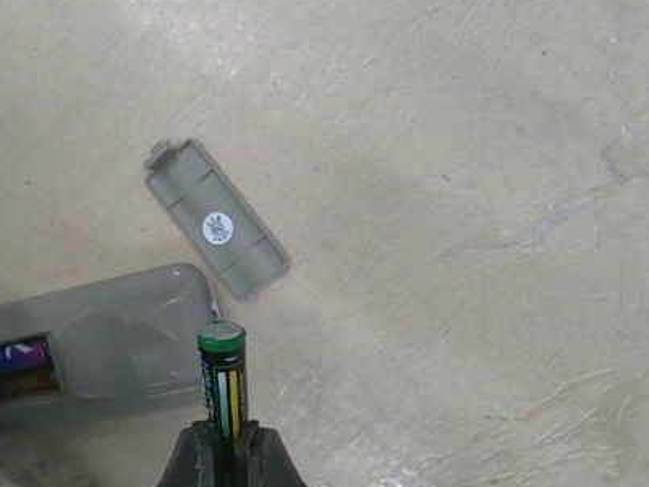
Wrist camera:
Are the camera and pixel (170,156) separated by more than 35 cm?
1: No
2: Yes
1
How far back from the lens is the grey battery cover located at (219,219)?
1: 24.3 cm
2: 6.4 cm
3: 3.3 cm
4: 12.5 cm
1
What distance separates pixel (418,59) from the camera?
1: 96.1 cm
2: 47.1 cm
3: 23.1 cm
3
